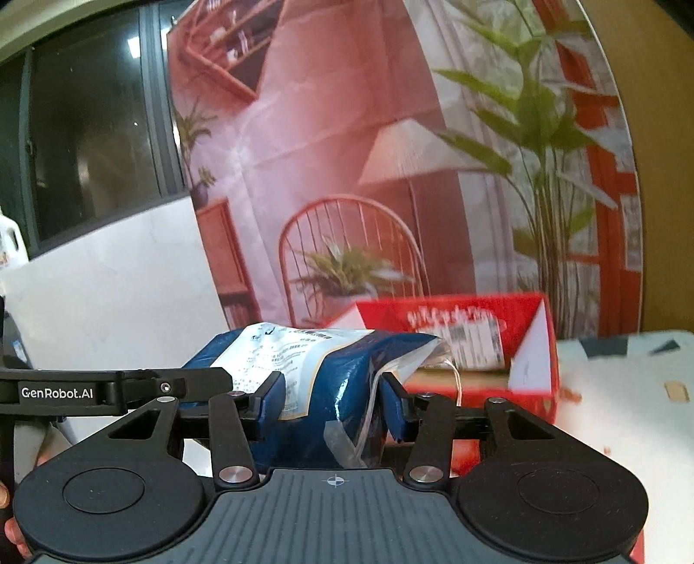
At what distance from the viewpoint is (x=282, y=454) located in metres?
0.13

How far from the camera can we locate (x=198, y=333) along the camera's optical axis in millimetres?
1264

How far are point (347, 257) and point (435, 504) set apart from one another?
0.76 meters

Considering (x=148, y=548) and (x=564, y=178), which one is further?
(x=564, y=178)

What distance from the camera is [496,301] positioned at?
40.6cm

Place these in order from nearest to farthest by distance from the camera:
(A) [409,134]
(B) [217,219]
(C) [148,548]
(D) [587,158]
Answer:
(C) [148,548]
(D) [587,158]
(A) [409,134]
(B) [217,219]

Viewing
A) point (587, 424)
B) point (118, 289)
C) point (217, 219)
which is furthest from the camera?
point (118, 289)

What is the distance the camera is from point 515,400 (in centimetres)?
20.9

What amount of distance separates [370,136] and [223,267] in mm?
643

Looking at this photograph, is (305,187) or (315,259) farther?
(315,259)

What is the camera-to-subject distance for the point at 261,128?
0.77 metres

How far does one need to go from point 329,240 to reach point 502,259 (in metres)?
0.41

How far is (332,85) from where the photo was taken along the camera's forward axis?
0.63 metres

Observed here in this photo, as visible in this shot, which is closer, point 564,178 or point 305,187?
point 564,178

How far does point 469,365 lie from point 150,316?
1191 mm

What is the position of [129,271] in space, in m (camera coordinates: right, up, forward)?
(-0.811, 0.125, 1.112)

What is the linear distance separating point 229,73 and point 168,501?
1046 mm

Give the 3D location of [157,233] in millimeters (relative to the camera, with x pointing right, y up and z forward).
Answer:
(-698, 278, 1140)

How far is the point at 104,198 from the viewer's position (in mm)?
1141

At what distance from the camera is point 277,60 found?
0.67 metres

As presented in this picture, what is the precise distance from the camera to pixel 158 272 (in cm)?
116.3

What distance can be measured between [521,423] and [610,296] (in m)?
0.65

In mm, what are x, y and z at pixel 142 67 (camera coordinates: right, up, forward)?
(-929, 1151, 1058)
